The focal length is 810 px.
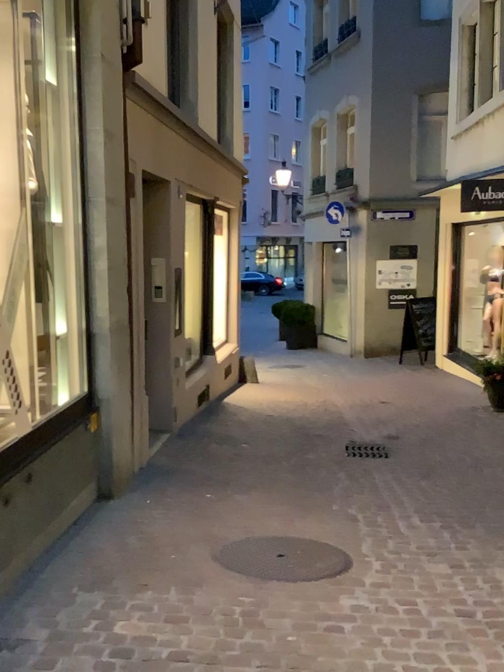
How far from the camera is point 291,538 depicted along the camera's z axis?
4.40 metres

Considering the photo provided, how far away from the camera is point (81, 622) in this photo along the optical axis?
3.17 meters

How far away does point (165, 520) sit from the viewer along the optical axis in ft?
15.5

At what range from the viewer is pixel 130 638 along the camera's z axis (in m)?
3.06

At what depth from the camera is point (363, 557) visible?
4130mm

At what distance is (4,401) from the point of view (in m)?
3.72

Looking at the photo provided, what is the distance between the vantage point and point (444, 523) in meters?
4.77

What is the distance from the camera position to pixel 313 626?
324 cm

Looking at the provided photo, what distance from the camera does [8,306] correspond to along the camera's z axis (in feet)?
12.1

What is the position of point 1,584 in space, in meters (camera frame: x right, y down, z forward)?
(-1.10, 1.09, 3.47)
